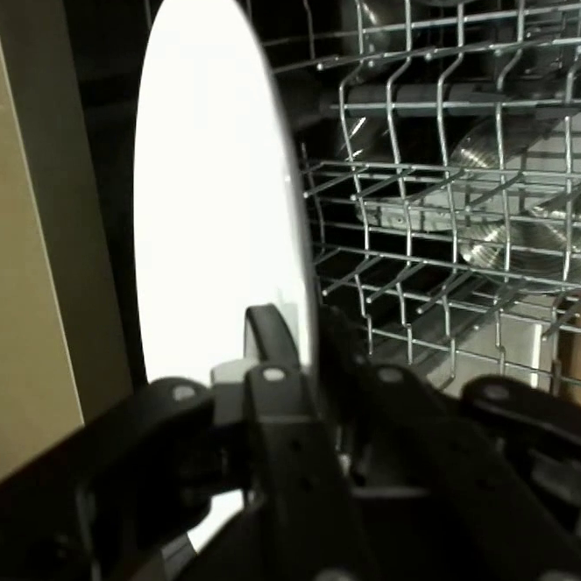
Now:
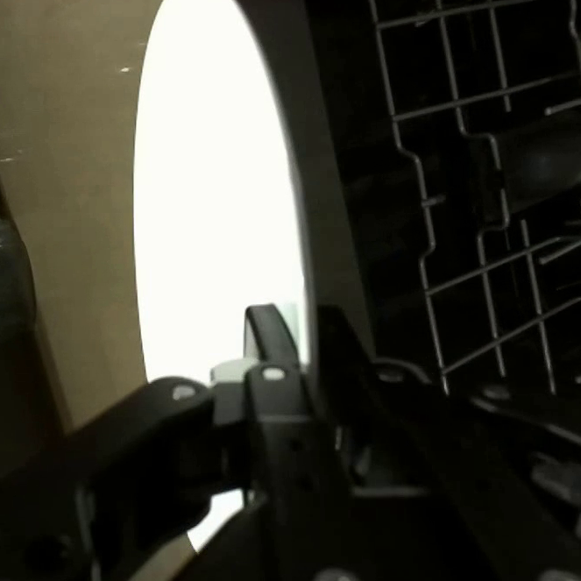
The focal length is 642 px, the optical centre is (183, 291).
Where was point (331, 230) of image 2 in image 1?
[77, 159]
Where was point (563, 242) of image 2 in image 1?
hidden
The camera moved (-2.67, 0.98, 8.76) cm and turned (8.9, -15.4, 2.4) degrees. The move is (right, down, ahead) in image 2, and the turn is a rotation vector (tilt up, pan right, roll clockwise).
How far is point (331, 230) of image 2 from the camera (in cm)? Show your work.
In image 1: (77, 159)
Lens distortion: small
Without the rotation = (77, 159) rotated by (-8.9, 15.4, -2.4) degrees = (248, 263)
Shift in x = 248 - 331 = -83 px
Pixels from centre = 248 - 183 = 65 px
Depth = (focal length · move right - pixels from centre · move ahead) / shift = (642 · (-2.67) - 65 · 8.76) / (-83) = (-1714.14 - 569.4) / (-83) = -2283.54 / (-83) = 27.5 cm
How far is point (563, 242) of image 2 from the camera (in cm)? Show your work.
In image 1: hidden, so can't triangulate
Depth ≈ 48.0 cm
